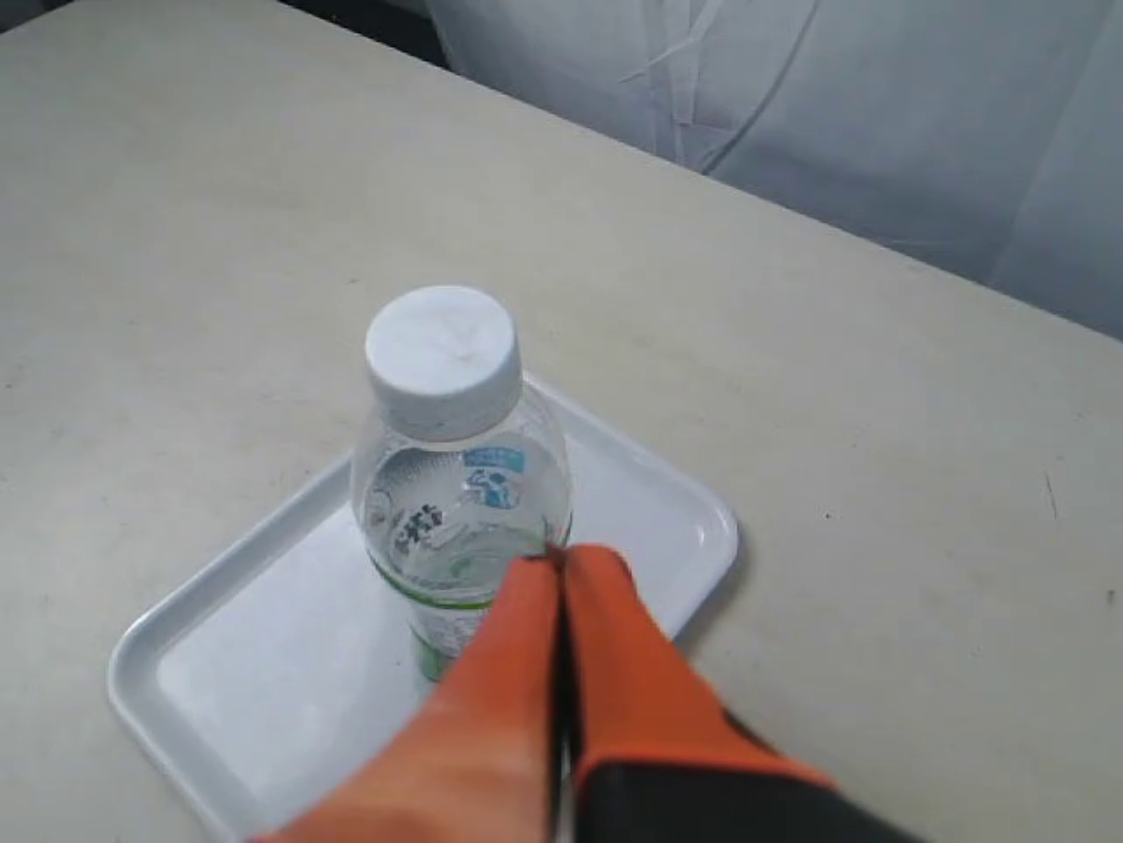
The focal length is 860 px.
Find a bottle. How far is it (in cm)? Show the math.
Pixel: (462, 487)
Endpoints: (355, 516), (558, 427)
Size in pixels = √((558 - 355)² + (516 - 427)²) = 222 px
Real size ≈ 7.3 cm
Depth = focal length × real size / size in pixels = 860 × 7.3 / 222 = 28.3 cm
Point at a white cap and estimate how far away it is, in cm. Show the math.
Pixel: (443, 343)
Endpoints: (431, 287), (456, 437)
Size in pixels = √((456 - 431)² + (437 - 287)²) = 152 px
Real size ≈ 4.2 cm
Depth = focal length × real size / size in pixels = 860 × 4.2 / 152 = 23.8 cm
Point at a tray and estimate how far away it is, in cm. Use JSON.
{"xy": [267, 677], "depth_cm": 41.2}
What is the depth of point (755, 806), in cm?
6.3
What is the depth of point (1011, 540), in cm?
45.8
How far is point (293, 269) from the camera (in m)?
0.60
